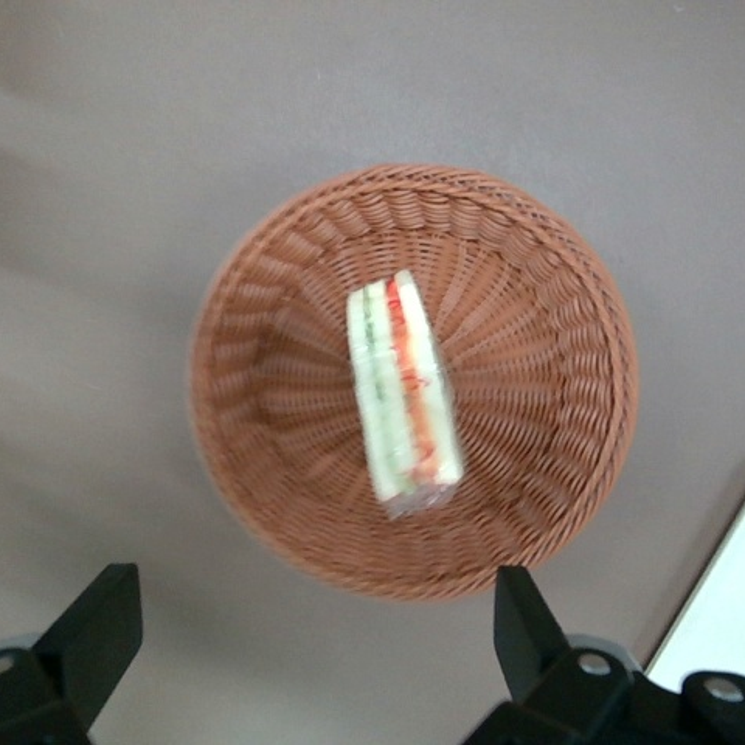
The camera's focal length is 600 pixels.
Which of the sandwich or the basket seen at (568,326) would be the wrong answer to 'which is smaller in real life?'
the basket
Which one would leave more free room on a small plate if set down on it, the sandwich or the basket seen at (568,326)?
the sandwich
